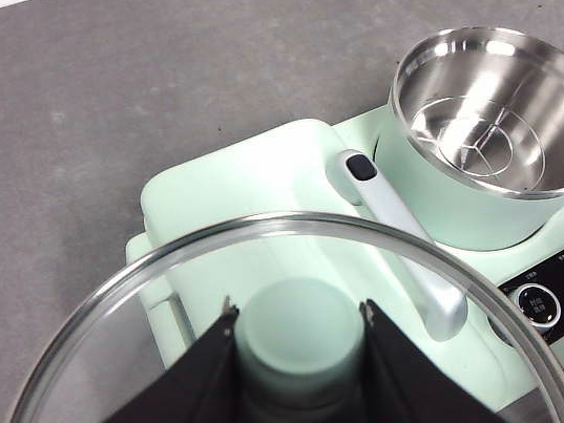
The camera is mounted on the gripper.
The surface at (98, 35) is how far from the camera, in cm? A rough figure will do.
56cm.
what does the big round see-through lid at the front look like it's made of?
clear glass with a metal rim
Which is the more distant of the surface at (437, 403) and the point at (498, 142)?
The point at (498, 142).
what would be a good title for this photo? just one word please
cookware
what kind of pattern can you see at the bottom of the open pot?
there's a circle with lines spreading out from the middle like spokes.
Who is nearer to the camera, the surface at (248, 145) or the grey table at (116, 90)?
The surface at (248, 145).
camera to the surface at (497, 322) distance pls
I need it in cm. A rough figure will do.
16cm.
